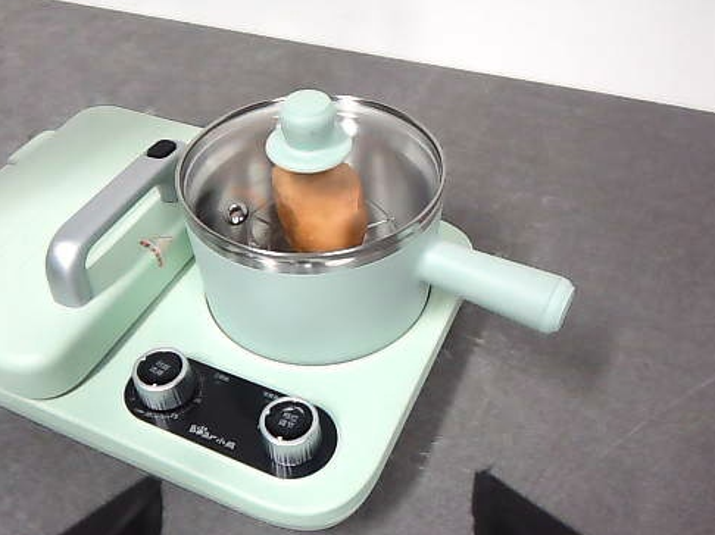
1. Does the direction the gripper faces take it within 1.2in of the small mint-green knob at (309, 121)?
No
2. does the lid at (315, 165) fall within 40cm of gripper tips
Yes
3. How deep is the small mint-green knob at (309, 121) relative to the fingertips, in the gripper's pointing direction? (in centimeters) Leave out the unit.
26.8
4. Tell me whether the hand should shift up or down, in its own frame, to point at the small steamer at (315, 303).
down
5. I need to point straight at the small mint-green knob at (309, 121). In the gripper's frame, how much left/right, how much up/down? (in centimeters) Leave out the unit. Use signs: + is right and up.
[-0.2, 5.1]
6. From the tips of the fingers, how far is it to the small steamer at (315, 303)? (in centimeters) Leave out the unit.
24.5
